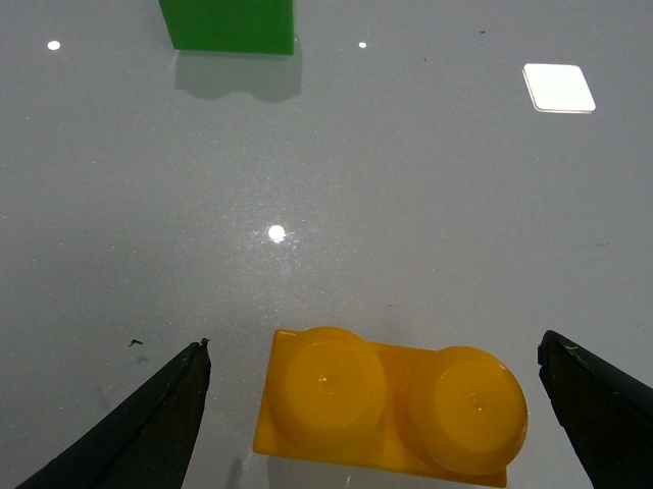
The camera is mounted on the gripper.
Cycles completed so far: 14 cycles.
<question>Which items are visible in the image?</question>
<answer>Orange studded block, green block, white square piece, two dark gripper fingers, grey surface.</answer>
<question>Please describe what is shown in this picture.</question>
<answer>The picture shows an orange block with two round studs between two dark gripper fingers on a smooth grey surface, with part of a green block and a small white square piece further away.</answer>
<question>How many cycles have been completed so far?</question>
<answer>A total of 14 cycles have been completed so far.</answer>
